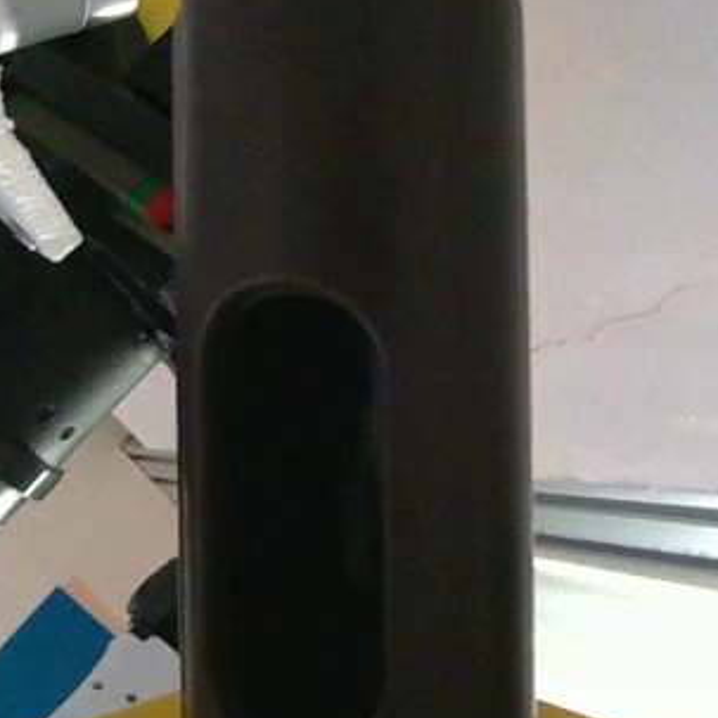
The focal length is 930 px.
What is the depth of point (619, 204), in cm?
23.9
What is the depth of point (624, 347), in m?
0.282
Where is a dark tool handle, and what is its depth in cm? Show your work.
Pixel: (349, 27)
Opposite edges: (180, 405), (526, 404)
Size in pixels = sqrt((526 - 180)**2 + (405 - 404)**2) = 346 px
Physical size ~ 2.1 cm
Depth = focal length * physical size / size in pixels = 930 * 2.1 / 346 = 5.6 cm
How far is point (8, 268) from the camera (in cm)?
16.3
